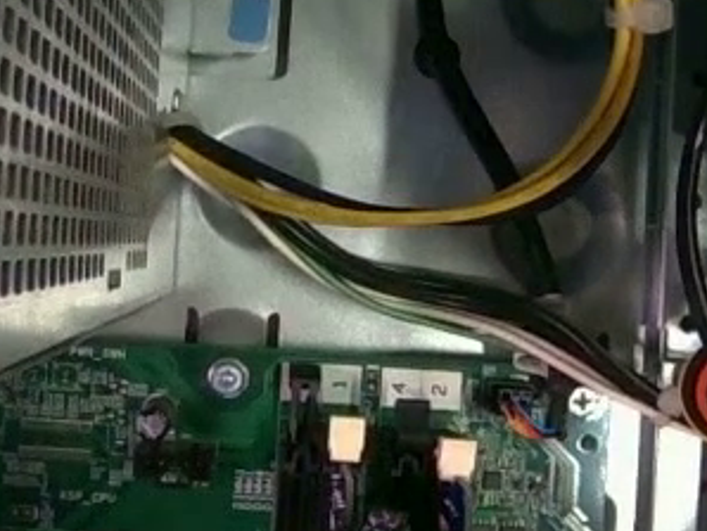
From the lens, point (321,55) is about 204 millimeters away.
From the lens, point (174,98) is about 179 millimeters away.
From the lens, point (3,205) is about 77 millimeters away.
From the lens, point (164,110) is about 169 millimeters away.
